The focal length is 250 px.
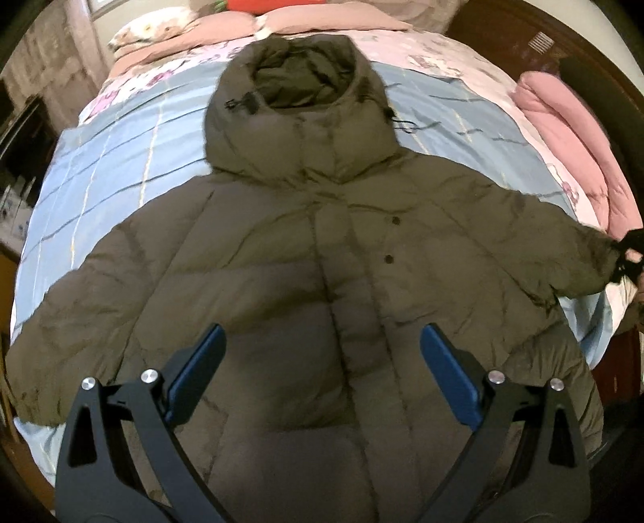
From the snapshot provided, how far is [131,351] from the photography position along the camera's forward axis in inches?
7.40

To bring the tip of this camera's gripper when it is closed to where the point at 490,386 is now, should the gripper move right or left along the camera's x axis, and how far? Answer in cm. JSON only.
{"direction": "right", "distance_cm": 5.8}

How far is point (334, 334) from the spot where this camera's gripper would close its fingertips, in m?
0.10

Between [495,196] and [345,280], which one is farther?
[495,196]

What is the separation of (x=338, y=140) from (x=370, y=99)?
0.278 feet

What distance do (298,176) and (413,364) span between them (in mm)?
241

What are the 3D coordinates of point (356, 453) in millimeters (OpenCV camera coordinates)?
(31, 175, 167)

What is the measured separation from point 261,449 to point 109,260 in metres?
0.28

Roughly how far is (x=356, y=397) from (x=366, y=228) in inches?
7.21

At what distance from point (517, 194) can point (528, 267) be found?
144mm

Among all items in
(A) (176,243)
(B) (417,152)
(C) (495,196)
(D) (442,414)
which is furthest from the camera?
(B) (417,152)

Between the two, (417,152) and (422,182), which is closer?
(422,182)

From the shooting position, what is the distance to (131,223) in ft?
0.84

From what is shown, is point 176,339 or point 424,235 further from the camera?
point 424,235

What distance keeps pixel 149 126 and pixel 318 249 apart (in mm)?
460

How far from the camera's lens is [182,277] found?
0.23 m

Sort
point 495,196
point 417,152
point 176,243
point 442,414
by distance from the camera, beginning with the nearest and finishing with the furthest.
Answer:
point 442,414, point 176,243, point 495,196, point 417,152

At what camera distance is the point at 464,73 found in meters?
0.59

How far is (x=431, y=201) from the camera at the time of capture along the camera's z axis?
297 mm

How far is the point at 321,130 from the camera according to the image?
261 mm

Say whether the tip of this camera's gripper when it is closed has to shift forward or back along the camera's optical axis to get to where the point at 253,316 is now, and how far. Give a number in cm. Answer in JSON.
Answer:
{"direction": "forward", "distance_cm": 9.6}

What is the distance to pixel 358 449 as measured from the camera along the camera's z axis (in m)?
0.17

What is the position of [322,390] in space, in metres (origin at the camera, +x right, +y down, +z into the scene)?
(0.000, 0.120, 0.200)

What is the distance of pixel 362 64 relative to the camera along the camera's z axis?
27.4cm

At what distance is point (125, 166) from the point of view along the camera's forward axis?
1.056 feet

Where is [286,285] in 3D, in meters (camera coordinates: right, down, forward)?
(-0.036, 0.029, 0.245)

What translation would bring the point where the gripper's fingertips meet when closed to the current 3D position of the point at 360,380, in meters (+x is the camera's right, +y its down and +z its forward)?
(0.036, 0.080, 0.075)
